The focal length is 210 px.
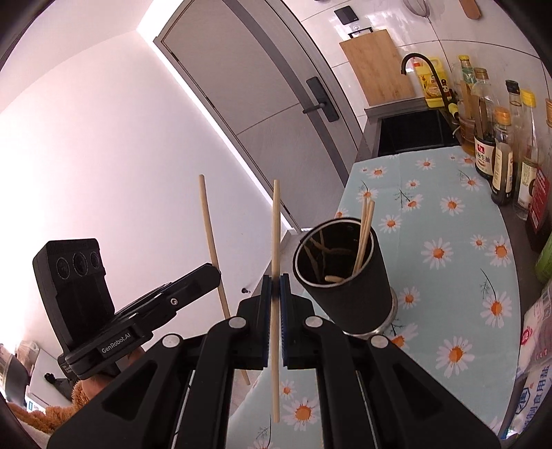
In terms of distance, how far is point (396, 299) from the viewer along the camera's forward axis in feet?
0.961

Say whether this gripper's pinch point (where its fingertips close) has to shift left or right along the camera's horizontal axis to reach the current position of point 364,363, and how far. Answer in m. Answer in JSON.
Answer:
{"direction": "right", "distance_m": 0.031}

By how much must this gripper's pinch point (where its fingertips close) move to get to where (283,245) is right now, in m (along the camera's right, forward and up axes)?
(0.085, 1.853, -0.110)

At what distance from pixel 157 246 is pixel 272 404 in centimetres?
117.1

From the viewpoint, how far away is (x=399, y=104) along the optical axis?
2.506 feet

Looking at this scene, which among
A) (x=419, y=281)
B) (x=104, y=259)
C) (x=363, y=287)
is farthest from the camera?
(x=104, y=259)

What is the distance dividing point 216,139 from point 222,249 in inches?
33.01

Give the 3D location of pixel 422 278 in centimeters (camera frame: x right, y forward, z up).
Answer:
(25.2, 28.7, -8.3)

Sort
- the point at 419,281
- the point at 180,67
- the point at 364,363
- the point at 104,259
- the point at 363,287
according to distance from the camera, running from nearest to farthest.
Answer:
the point at 364,363 < the point at 363,287 < the point at 419,281 < the point at 104,259 < the point at 180,67

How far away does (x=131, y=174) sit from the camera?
1.048 metres

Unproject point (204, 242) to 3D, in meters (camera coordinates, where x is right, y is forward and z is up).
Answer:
(-0.479, 1.419, -0.090)

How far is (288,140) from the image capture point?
132.3 cm

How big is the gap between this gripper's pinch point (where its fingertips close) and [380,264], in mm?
148

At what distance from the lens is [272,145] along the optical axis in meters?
1.408

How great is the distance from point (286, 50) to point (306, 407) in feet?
4.468

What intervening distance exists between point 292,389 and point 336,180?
1.339 metres

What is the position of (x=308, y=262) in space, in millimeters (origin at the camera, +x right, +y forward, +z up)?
(46, 273, -43)

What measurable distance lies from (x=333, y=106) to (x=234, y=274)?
133.5 centimetres

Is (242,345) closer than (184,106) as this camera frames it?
Yes

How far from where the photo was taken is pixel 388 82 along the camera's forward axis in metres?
0.710

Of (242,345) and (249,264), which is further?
(249,264)

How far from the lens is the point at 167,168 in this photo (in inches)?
48.07

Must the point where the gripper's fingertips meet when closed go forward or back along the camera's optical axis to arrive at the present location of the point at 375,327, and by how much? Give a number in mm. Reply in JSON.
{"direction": "forward", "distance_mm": 142}

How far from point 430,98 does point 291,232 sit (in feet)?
5.425

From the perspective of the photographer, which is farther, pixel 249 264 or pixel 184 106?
pixel 249 264

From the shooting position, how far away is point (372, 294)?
221mm

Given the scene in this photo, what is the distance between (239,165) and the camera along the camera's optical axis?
1.647 m
